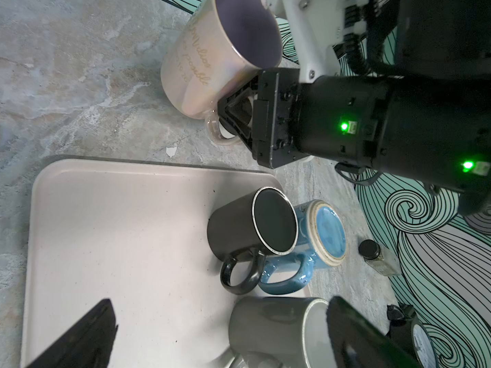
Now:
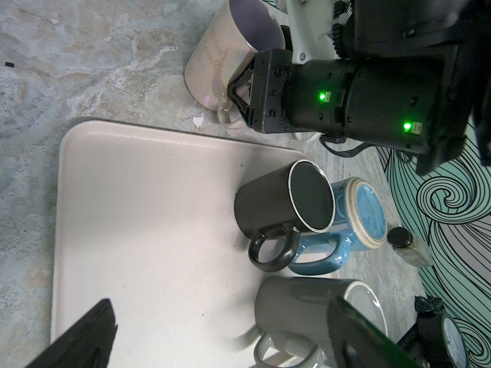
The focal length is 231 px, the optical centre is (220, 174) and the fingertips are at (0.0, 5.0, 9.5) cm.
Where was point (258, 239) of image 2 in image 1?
[229, 263]
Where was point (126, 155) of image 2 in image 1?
[99, 189]
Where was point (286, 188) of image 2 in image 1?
[250, 216]
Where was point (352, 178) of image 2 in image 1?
[314, 201]
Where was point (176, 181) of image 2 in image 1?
[149, 211]
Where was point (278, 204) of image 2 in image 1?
[245, 229]
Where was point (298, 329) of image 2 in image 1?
[268, 350]
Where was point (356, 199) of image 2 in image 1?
[316, 221]
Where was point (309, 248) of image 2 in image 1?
[279, 267]
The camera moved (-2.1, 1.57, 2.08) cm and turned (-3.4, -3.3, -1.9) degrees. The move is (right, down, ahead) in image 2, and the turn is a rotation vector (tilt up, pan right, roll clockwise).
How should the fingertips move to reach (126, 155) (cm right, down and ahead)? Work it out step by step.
Same point in image 1: (99, 189)
Lens distortion: small, but non-square pixels can throw off triangulation
Depth by eye ≈ 25.8 cm
Right of the camera ≈ -10.5 cm
Down from the camera ≈ -1.9 cm
From the fingertips = (right, down, depth) - fingertips = (-10.5, -1.9, 25.8) - (0.0, 5.0, 9.5) = (-10.5, -6.9, 16.3) cm
Would the fingertips close on that exact spot? no
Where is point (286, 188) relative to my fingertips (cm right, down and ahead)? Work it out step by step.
Same point in image 1: (250, 216)
Lens distortion: small
Without the rotation = (250, 216) rotated by (3.4, 3.3, 1.9) degrees = (262, 203)
Parallax in x = 262 - 286 = -24 px
Pixels from centre = 262 - 220 = 42 px
Depth = (focal length × move right - pixels from centre × move ahead) / parallax = (231 × (-2.1) - 42 × 2.08) / (-24) = (-485.1 - 87.36) / (-24) = -572.46 / (-24) = 23.9 cm
Right of the camera = (x - centre x) × depth / focal length = (286 - 220) × 23.9 / 231 = 6.8 cm
Down from the camera = (y - centre y) × depth / focal length = (188 - 174) × 23.9 / 231 = 1.4 cm
From the fingertips = (right, down, depth) - fingertips = (6.8, 1.4, 23.9) - (0.0, 5.0, 9.5) = (6.8, -3.6, 14.4) cm
Would the fingertips close on that exact spot? no
